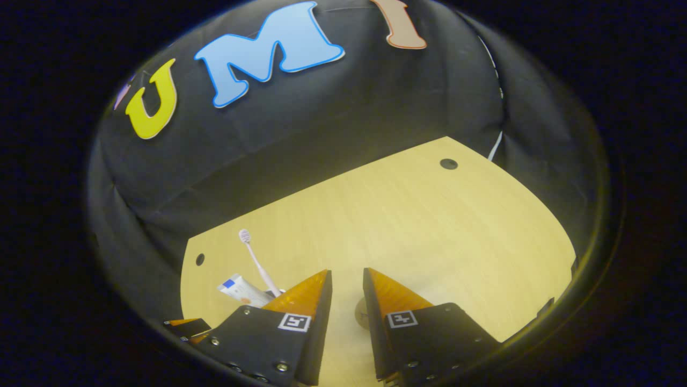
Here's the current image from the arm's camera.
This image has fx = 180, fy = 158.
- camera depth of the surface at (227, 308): 32.7 centimetres
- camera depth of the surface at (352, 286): 29.9 centimetres
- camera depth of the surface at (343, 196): 49.3 centimetres
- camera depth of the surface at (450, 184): 38.8 centimetres
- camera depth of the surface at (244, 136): 37.6 centimetres
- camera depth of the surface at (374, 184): 48.5 centimetres
